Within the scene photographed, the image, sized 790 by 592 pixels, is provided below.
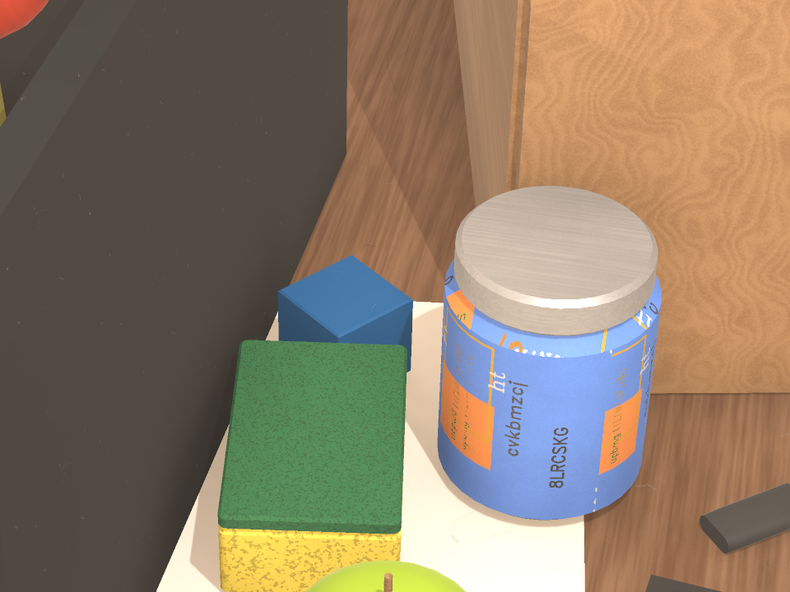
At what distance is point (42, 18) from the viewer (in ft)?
3.02

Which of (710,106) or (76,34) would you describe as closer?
(76,34)

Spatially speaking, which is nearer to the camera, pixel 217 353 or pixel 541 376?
pixel 541 376

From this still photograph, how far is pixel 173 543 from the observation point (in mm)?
753

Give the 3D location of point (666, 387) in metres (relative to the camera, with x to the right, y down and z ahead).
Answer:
(0.101, 0.034, 0.825)

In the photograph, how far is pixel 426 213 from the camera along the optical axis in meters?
0.92

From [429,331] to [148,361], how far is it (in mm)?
189

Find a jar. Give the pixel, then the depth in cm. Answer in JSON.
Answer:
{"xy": [547, 352], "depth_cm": 71.8}

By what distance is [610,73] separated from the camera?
738mm

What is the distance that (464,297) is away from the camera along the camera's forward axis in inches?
28.92

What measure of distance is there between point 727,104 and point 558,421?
0.402 ft

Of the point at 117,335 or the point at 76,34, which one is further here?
the point at 117,335

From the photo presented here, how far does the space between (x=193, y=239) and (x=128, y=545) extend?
3.98 inches

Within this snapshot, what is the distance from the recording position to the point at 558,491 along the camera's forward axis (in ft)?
2.48

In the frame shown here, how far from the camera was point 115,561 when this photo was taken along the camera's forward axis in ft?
2.25

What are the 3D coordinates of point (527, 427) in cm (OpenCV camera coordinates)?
(4.4, 4.4, 73.8)

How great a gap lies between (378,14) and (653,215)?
303 millimetres

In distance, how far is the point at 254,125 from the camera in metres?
0.78
